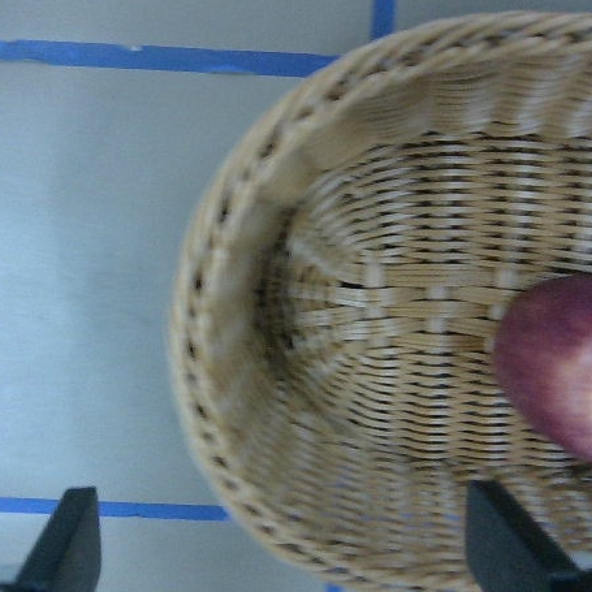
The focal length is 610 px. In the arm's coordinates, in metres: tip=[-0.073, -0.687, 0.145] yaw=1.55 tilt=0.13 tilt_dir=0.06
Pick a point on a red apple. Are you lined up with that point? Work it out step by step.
Red apple: at (571, 341)
Spot straight below the gripper: (256, 334)
Error right in the picture ≈ 0.126 m
Error up in the picture ≈ 0.009 m
Picture right, in the arm's axes = (cos(yaw), sin(yaw)) = (cos(1.55), sin(1.55)) = (0.021, 1.000)
Picture up, in the arm's axes = (-sin(yaw), cos(yaw)) = (-1.000, 0.021)
Move = error right × picture right + error up × picture up = 0.126 × (0.021, 1.000) + 0.009 × (-1.000, 0.021) = (-0.006, 0.126) m
Target = tip + move = (-0.073, -0.687) + (-0.006, 0.126) = (-0.079, -0.561) m
Length of the move = √((-0.006)² + 0.126²) = 0.126 m
Lined up (within 0.02 m)? 0.126 ≥ 0.02, so no
